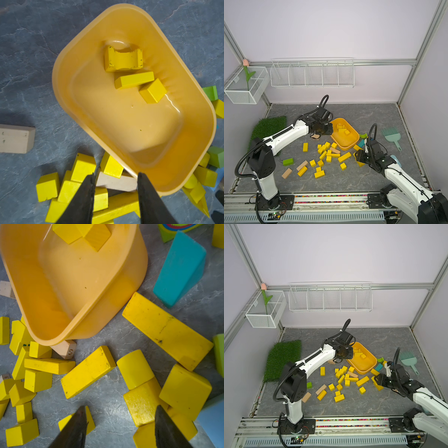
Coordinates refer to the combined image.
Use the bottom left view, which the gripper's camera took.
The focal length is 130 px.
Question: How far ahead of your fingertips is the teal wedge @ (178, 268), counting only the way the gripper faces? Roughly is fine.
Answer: 3 inches ahead.

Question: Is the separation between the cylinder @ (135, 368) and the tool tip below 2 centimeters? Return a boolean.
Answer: False

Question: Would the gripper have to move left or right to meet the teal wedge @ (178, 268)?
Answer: I'd say right.

